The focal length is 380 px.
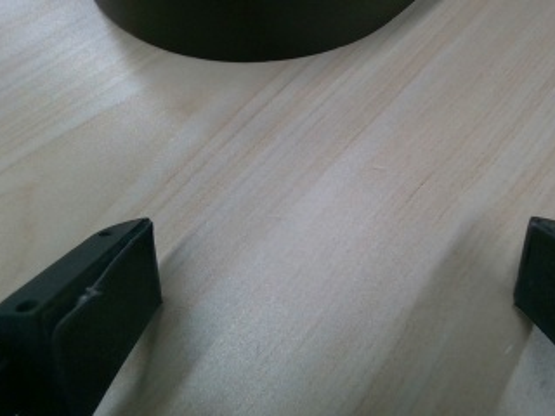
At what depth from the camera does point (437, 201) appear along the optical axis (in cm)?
11.7

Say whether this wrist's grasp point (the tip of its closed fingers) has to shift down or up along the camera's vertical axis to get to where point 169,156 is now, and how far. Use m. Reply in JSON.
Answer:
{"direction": "up", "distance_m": 0.025}

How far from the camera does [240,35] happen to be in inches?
5.41

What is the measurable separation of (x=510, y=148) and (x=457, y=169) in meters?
0.020

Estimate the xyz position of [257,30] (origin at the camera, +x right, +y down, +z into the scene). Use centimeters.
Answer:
(-0.7, -6.4, 13.5)

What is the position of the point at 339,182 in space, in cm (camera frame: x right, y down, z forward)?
(2.0, -0.8, 12.2)

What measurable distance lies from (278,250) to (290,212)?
0.52 inches

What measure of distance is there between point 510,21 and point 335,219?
0.371ft

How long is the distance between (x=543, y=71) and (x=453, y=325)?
10.2 centimetres

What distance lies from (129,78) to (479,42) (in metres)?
0.136

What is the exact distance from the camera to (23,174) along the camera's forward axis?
132mm

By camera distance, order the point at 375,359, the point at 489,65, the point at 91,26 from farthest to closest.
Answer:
the point at 91,26, the point at 489,65, the point at 375,359

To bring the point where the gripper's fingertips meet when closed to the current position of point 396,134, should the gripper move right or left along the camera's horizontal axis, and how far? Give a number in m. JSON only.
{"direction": "right", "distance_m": 0.025}

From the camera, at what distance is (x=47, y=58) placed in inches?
6.10

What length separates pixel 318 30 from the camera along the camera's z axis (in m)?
0.138

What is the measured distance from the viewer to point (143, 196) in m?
0.125

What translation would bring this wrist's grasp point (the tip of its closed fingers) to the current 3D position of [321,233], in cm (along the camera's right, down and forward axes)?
(-0.3, 0.0, 0.2)

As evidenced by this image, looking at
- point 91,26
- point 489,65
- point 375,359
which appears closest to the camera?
point 375,359

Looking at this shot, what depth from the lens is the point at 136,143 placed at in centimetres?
13.4

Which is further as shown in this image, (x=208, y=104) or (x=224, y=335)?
(x=208, y=104)

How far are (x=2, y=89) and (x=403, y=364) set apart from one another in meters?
0.171

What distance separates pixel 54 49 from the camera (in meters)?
0.157

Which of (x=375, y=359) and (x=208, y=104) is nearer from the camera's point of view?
(x=375, y=359)

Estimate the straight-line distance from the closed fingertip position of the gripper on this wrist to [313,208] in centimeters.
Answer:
1.1

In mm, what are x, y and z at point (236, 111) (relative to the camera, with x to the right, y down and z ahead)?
(-14, -35, 137)

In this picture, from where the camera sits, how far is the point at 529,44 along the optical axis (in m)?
0.139
